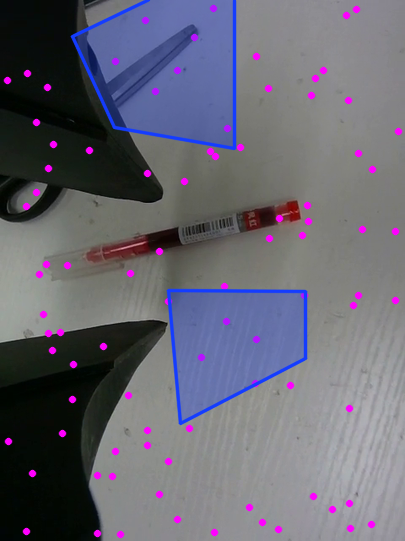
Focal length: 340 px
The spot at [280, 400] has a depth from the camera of 15.1 centimetres.
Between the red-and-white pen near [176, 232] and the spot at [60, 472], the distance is 13.4 centimetres.
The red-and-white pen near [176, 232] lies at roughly 16.7 centimetres from the camera.
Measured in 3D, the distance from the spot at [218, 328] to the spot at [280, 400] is 4.3 centimetres.
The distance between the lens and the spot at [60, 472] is 4.1 centimetres.
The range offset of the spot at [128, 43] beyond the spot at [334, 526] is 5.0 centimetres.
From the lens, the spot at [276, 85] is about 16.3 centimetres away.
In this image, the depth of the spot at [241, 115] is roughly 16.7 centimetres.
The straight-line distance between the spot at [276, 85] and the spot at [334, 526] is 20.3 centimetres.
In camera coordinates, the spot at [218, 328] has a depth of 16.3 centimetres.
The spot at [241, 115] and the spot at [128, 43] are 8.6 centimetres apart.
